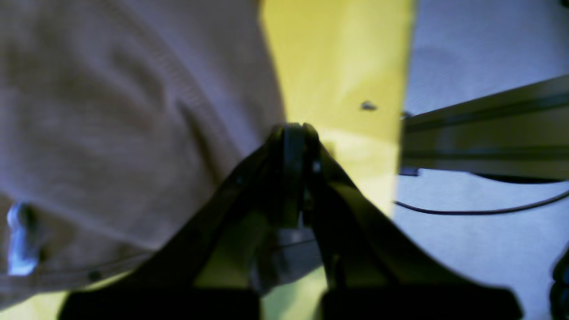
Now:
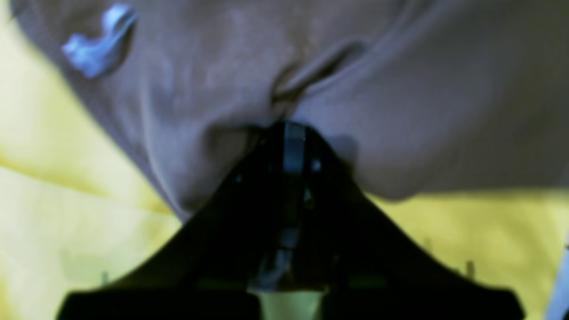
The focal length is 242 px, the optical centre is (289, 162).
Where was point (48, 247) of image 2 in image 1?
out of view
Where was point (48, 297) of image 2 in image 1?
out of view
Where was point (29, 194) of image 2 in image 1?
out of view
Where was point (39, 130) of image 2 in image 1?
out of view
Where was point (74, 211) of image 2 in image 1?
out of view
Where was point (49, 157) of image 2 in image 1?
out of view
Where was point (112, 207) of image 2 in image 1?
out of view
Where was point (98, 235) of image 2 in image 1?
out of view
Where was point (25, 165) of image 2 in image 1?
out of view
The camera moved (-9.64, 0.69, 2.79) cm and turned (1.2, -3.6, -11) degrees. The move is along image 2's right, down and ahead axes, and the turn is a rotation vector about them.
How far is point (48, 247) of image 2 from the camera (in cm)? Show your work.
In image 1: out of view, so can't triangulate
Estimated depth ~ 11.1 cm
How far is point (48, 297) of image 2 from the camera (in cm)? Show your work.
In image 1: out of view, so can't triangulate
Estimated depth ~ 11.0 cm
